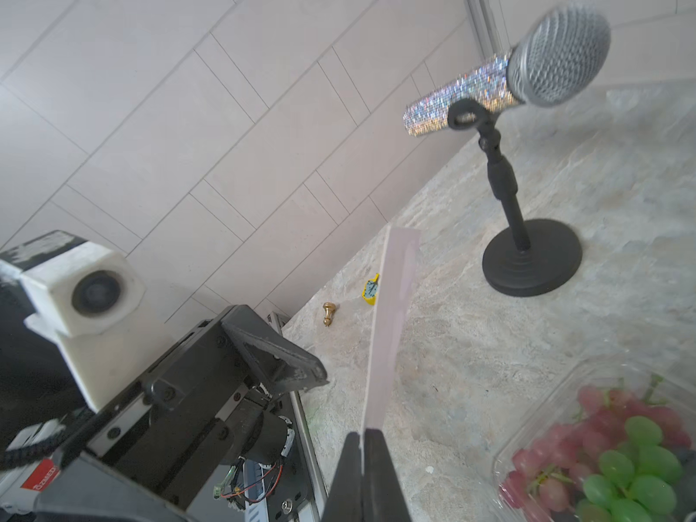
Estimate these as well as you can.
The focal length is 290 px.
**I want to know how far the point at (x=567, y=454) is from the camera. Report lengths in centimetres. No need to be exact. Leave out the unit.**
21

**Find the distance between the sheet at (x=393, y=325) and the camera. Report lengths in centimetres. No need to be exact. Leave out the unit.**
9

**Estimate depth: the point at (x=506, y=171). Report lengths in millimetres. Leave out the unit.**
301

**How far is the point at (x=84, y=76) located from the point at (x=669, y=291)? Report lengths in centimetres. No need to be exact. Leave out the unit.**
79

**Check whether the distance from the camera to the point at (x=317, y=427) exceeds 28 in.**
No

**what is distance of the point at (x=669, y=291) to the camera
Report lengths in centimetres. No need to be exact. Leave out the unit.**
27

